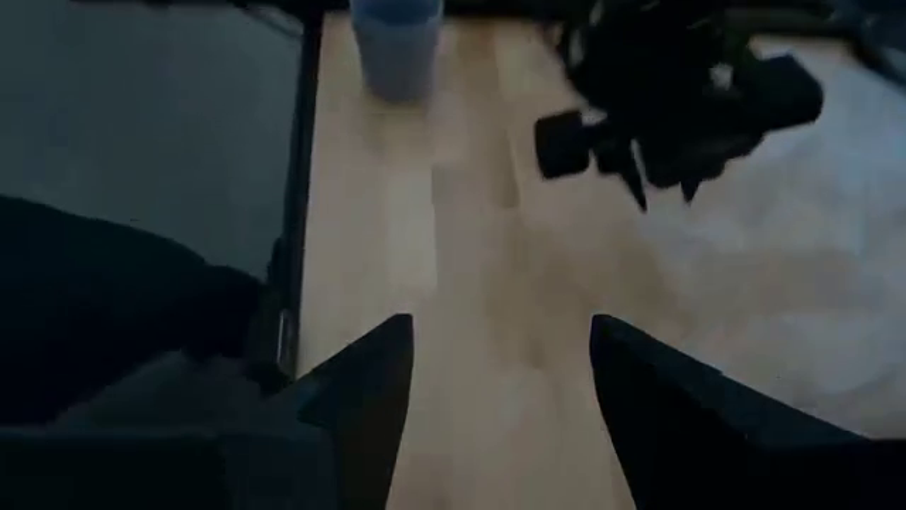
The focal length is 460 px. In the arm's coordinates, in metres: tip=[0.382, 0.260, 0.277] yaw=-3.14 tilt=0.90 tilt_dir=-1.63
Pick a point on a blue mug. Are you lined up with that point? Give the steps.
Blue mug: at (397, 41)
Where the gripper would land if lowered straight down: (443, 468)
Gap right in the image ≈ -0.055 m
Gap up in the image ≈ 0.358 m
Image right, in the arm's axes = (cos(yaw), sin(yaw)) = (cos(-3.14), sin(-3.14)) = (-1.000, -0.002)
Image up, in the arm's axes = (-sin(yaw), cos(yaw)) = (0.002, -1.000)
Move = gap right · image right + gap up · image up = -0.055 · (-1.000, -0.002) + 0.358 · (0.002, -1.000) = (0.056, -0.358) m
Goal = tip + move = (0.382, 0.260) + (0.056, -0.358) = (0.438, -0.098) m
Length of the move = √(0.056² + (-0.358)²) = 0.362 m
Lined up (within 0.02 m)? 0.362 ≥ 0.02, so no
